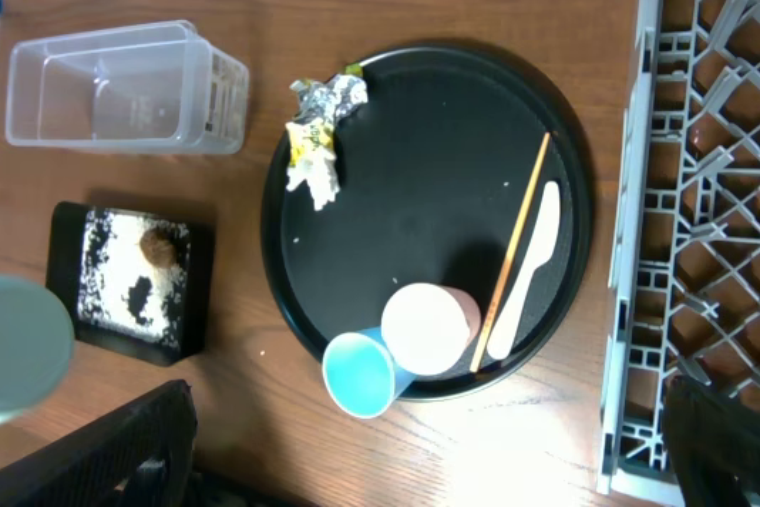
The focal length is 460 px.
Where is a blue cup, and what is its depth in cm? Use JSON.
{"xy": [367, 380], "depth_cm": 42.5}
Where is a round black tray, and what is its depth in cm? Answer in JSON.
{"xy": [437, 144], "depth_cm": 47.6}
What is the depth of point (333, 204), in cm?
52.0
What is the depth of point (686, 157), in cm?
38.7
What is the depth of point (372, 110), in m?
0.50
